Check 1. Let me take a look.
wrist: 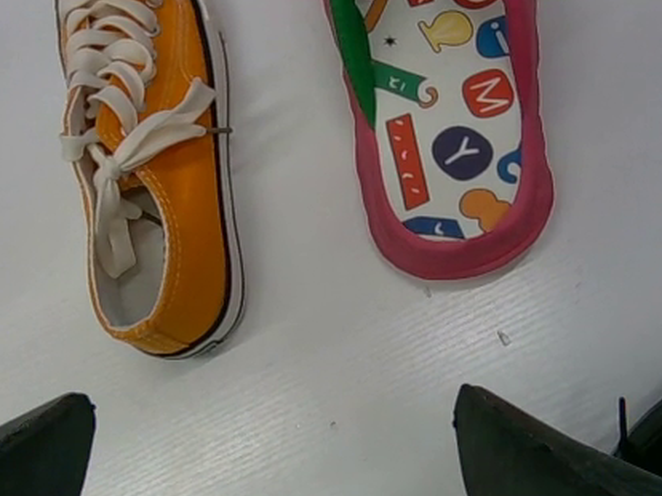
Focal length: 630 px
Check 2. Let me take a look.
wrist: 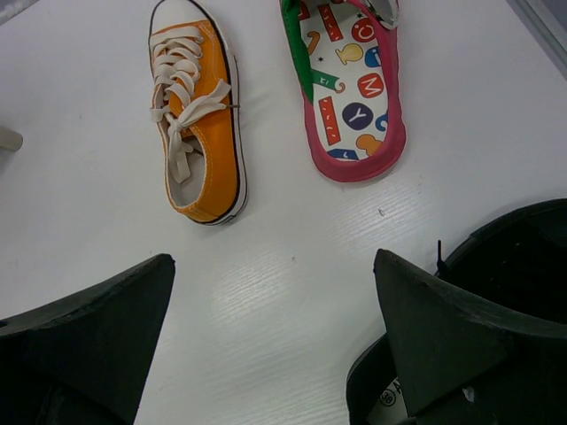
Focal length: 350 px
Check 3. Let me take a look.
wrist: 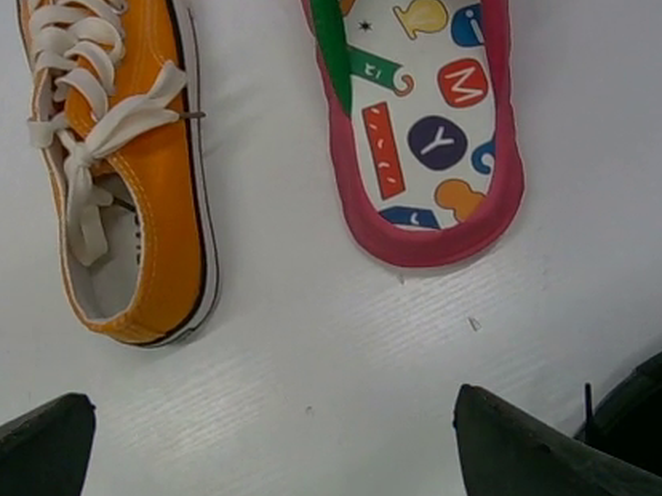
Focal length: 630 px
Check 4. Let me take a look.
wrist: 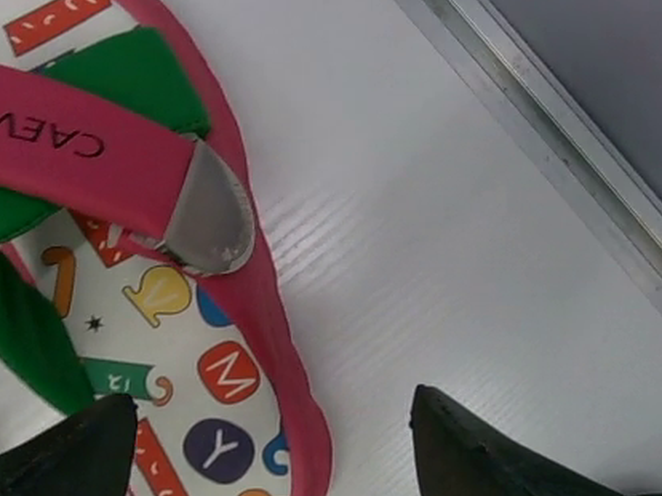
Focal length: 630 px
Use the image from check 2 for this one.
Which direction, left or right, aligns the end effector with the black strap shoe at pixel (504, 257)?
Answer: right
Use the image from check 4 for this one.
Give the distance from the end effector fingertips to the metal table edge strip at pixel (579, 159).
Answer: approximately 21.0cm
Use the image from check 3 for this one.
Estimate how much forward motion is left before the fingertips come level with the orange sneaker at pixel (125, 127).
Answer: approximately 16.0cm
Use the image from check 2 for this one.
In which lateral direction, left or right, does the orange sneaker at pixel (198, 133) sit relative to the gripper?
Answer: left
